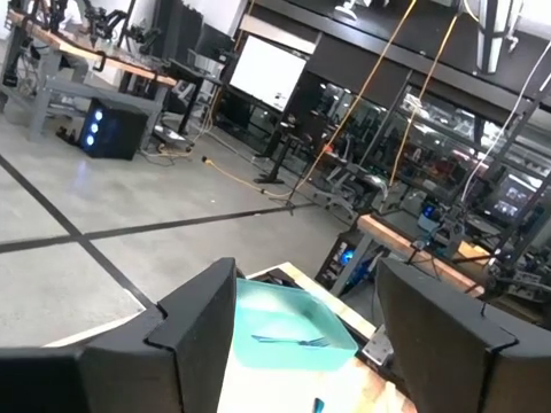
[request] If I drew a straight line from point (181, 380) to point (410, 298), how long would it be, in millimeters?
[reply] 52
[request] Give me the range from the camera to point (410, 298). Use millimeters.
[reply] 84
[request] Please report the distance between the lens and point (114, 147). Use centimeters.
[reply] 328.7
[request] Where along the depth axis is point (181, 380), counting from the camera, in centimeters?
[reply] 5.9
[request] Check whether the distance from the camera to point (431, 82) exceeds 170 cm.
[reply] Yes
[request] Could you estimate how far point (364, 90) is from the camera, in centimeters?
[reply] 447.6
